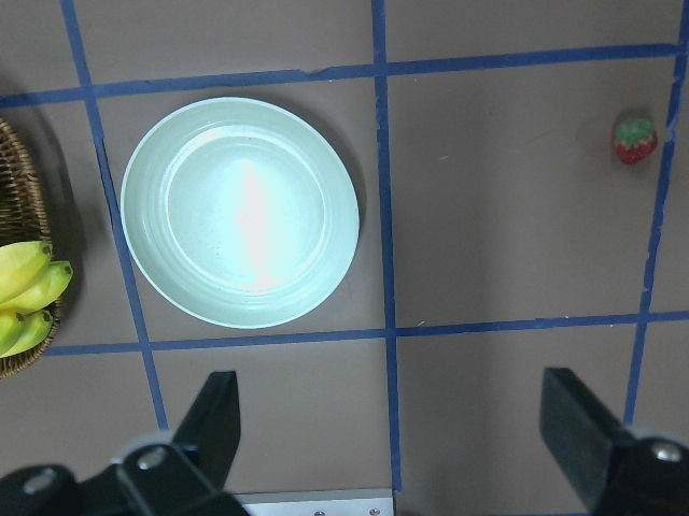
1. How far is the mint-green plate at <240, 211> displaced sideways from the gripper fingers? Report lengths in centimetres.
left by 11.5 centimetres
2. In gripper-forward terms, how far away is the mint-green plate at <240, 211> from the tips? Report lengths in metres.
around 0.282 metres
